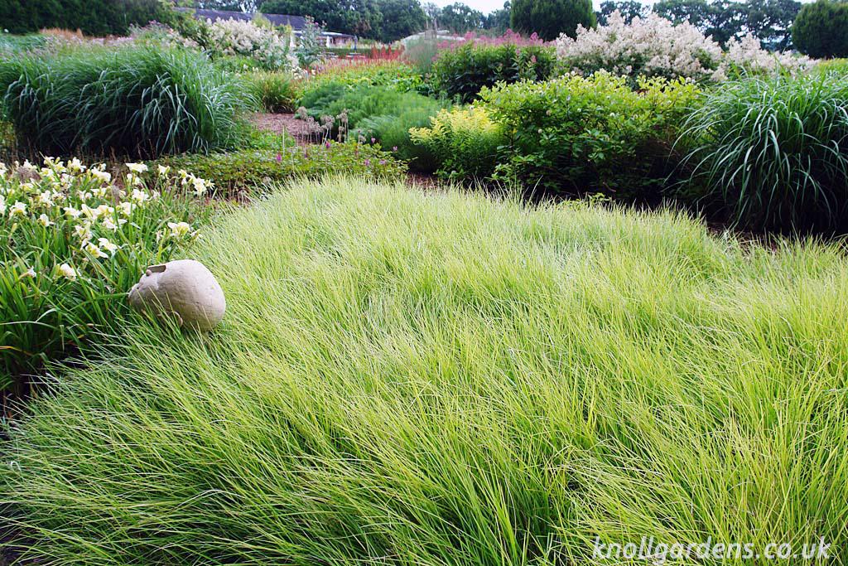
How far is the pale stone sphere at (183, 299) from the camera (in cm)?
168.9
